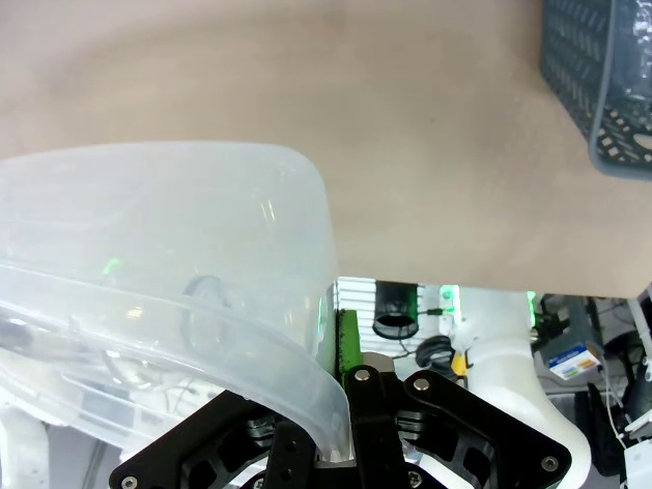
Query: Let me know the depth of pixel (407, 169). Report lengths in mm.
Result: 347
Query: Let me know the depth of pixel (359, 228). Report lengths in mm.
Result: 408
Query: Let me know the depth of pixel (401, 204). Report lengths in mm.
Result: 378
